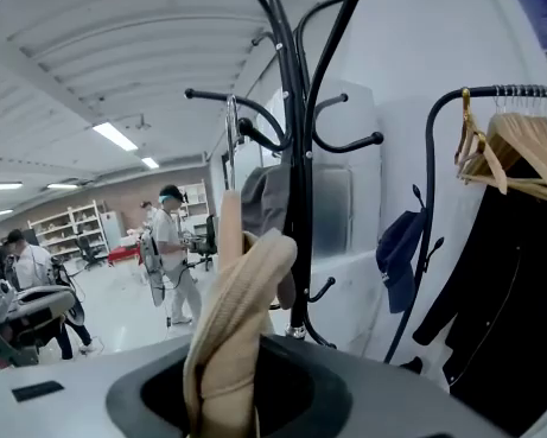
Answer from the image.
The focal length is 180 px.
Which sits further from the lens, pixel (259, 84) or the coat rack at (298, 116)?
pixel (259, 84)
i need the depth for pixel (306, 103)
0.25 metres
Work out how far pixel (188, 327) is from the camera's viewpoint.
1.81 metres
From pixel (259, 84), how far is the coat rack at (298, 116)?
1.91 metres
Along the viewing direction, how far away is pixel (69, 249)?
3.05 metres
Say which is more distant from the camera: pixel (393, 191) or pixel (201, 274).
pixel (201, 274)
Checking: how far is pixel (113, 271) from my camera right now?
3.34 metres
